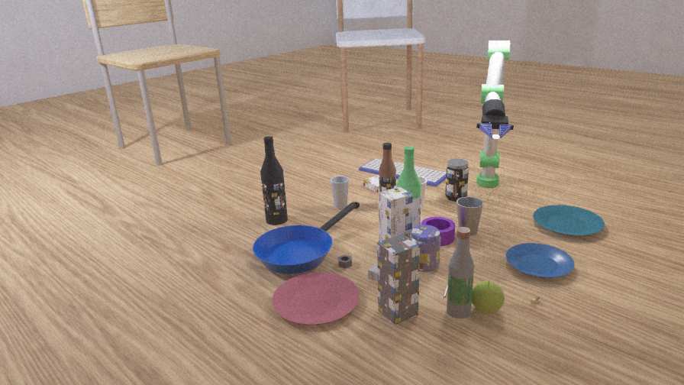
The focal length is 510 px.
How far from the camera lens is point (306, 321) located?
1255mm

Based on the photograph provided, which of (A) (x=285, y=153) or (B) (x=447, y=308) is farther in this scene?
(A) (x=285, y=153)

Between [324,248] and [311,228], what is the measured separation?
9.6 centimetres

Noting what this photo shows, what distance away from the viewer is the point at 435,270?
1.462 m

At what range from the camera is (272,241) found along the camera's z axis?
1.623 m

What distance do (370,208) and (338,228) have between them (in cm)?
18.2

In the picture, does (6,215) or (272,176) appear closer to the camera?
(272,176)

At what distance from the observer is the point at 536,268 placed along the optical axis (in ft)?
4.738

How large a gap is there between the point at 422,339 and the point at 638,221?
37.30 inches

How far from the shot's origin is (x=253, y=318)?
1297mm

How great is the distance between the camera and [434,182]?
1.998 metres

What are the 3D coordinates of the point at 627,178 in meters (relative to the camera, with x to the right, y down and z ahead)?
(1.105, -0.055, 1.995)

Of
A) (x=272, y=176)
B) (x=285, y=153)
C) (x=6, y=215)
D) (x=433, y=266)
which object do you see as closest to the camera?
(x=433, y=266)

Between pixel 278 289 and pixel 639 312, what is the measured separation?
907 mm

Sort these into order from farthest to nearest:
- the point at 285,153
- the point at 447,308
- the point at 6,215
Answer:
the point at 285,153 → the point at 6,215 → the point at 447,308

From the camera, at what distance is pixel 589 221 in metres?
1.671

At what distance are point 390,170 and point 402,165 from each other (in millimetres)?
396

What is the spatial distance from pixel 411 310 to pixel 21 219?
58.81 inches

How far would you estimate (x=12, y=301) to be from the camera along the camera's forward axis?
141.2 centimetres

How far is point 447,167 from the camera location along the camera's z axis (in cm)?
184.3

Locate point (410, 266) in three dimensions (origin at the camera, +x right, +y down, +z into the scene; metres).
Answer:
(0.161, 0.175, 1.210)

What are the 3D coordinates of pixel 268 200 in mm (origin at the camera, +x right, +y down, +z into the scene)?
(-247, 27, 1726)
